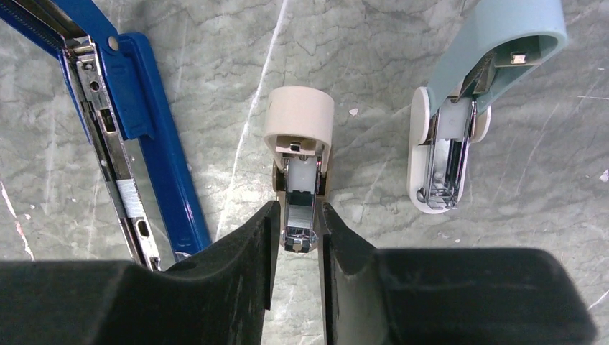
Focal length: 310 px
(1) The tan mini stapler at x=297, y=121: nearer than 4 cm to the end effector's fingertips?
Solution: no
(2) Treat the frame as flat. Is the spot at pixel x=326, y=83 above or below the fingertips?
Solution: above
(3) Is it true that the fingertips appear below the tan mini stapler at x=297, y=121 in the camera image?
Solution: yes
